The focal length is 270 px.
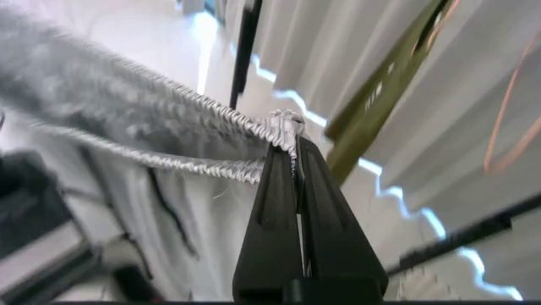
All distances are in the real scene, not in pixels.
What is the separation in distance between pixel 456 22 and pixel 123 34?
68.53 inches

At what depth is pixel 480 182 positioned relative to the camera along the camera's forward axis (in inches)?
43.01

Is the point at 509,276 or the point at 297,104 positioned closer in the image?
the point at 509,276

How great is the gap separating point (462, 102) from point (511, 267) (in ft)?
2.399

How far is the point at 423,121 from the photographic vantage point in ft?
3.787

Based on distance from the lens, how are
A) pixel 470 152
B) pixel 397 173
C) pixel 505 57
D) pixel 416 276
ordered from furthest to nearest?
1. pixel 397 173
2. pixel 470 152
3. pixel 505 57
4. pixel 416 276

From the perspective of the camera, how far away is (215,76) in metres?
1.640

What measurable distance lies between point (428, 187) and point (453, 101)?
1.378 ft

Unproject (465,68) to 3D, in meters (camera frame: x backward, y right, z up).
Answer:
(-0.955, 0.691, 0.296)

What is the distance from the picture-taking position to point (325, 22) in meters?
1.300

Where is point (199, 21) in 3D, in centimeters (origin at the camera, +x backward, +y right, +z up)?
(-193.5, -49.0, 92.6)

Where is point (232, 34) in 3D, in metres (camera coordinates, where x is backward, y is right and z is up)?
(-1.802, -0.243, 0.776)

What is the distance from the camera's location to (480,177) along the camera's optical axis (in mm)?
1079

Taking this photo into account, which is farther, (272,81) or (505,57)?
(272,81)

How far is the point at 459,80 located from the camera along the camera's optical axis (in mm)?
986

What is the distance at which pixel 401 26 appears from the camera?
1.051 metres

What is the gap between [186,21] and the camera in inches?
75.05

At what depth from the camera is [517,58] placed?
84.4 centimetres

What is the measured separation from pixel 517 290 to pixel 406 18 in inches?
49.40

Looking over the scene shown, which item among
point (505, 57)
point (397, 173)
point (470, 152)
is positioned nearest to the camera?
point (505, 57)

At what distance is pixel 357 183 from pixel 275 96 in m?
0.697

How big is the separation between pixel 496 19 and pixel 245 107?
3.639 feet
